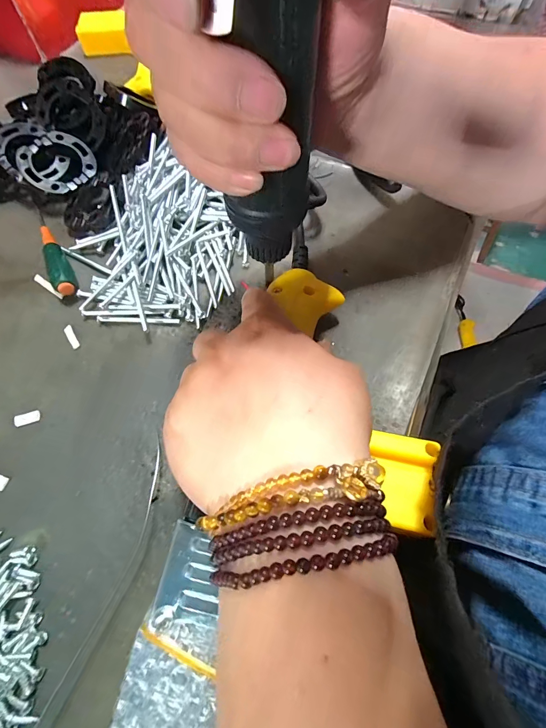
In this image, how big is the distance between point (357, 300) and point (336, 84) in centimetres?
14.0

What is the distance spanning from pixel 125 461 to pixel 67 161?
0.272m

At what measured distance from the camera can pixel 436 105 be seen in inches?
6.71

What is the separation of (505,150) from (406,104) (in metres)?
0.078

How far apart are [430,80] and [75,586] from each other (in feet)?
1.034

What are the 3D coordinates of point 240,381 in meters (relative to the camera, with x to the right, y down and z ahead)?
(-0.013, 0.007, 0.138)

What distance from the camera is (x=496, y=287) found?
120.1 centimetres

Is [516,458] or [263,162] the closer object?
[263,162]

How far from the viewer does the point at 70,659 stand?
16.9 centimetres

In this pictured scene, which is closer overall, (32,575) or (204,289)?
(32,575)

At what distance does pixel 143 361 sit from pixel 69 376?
53 millimetres

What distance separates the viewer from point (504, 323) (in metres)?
1.105

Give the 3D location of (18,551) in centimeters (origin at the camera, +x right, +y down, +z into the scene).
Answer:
(-14.1, 10.4, 18.7)

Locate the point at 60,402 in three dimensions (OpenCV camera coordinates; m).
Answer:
(-0.142, 0.026, 0.226)

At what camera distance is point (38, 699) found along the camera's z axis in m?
0.163

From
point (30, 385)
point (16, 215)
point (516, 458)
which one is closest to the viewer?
point (516, 458)

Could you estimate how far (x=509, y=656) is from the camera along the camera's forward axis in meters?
0.123

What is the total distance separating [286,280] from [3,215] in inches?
10.71

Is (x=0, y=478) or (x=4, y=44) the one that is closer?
(x=0, y=478)

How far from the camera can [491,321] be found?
1.114 m

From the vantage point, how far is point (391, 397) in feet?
0.723

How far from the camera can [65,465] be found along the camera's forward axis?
210 millimetres

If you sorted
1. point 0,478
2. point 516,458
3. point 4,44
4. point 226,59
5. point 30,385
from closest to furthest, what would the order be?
point 226,59, point 516,458, point 0,478, point 30,385, point 4,44
